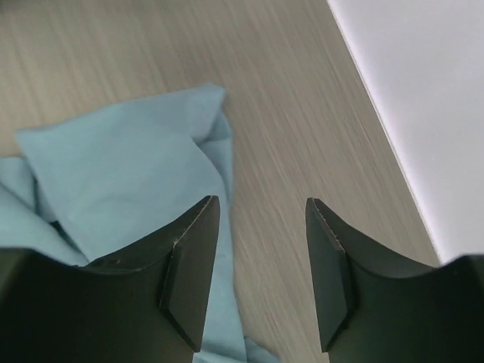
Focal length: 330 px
1. What's the fingertip-to-target distance if the target is the blue cloth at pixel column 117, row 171 in metres? Format: JSON
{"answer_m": 0.303}
